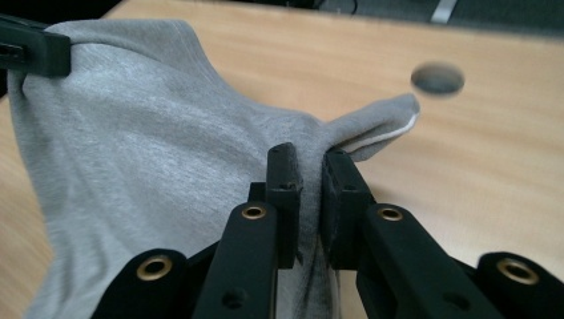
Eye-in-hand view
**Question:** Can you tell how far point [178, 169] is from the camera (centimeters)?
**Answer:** 14.0cm

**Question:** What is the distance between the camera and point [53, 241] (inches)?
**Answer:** 9.8in

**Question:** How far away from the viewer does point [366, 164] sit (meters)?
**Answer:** 0.255m

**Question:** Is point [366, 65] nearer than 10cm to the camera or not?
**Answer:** nope

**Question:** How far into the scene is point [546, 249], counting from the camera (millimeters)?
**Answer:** 194mm

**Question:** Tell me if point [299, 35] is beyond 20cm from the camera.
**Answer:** yep

